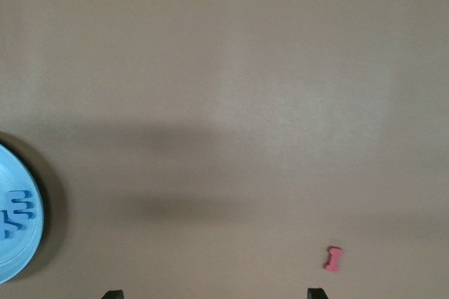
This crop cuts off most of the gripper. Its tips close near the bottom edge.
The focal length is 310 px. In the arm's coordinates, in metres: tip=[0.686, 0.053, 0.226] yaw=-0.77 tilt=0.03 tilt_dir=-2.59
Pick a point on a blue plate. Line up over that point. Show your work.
Blue plate: at (11, 213)
Going straight down, the gripper lands at: (228, 201)
Error right in the image ≈ -0.267 m
Error up in the image ≈ -0.009 m
Image right, in the arm's axes = (cos(yaw), sin(yaw)) = (cos(-0.77), sin(-0.77)) = (0.718, -0.696)
Image up, in the arm's axes = (-sin(yaw), cos(yaw)) = (0.696, 0.718)
Move = error right × image right + error up × image up = -0.267 × (0.718, -0.696) + (-0.009) × (0.696, 0.718) = (-0.198, 0.179) m
Goal = tip + move = (0.686, 0.053) + (-0.198, 0.179) = (0.488, 0.232) m
Length of the move = √((-0.198)² + 0.179²) = 0.267 m
Lined up before the move (within 0.02 m)? 0.267 ≥ 0.02, so no
